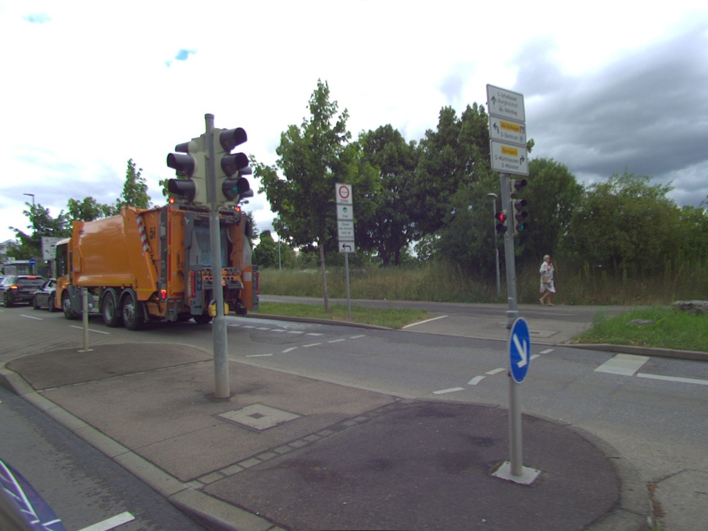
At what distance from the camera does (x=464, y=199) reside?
63.5ft

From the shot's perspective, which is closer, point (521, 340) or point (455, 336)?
point (521, 340)

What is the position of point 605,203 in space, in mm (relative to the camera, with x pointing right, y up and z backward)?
(8834, 2118, -15248)

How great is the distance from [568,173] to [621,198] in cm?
235

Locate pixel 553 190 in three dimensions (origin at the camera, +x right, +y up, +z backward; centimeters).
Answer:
(757, 275, -1652)

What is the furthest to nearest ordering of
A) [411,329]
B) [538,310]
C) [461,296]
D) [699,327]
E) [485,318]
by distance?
[461,296], [538,310], [485,318], [411,329], [699,327]

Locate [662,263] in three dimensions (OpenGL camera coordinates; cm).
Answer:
(1074, 8, -1509)

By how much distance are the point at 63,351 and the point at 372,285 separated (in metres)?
14.2

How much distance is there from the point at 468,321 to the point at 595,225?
705cm

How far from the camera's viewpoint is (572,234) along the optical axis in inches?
629

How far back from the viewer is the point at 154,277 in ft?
37.3

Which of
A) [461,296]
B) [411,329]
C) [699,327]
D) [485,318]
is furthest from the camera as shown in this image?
[461,296]

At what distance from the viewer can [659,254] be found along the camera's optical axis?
1454 cm

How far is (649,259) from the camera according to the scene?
46.7ft

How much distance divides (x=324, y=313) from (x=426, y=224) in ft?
46.8

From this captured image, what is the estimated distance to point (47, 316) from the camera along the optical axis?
18164mm

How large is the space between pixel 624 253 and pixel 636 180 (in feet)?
8.61

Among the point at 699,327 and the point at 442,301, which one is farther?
the point at 442,301

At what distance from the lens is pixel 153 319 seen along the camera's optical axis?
12.8 m

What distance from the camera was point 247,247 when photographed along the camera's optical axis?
474 inches

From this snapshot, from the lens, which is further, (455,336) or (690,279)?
(690,279)

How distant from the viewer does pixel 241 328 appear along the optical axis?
12.4m

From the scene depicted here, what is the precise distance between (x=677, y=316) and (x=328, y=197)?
9718mm
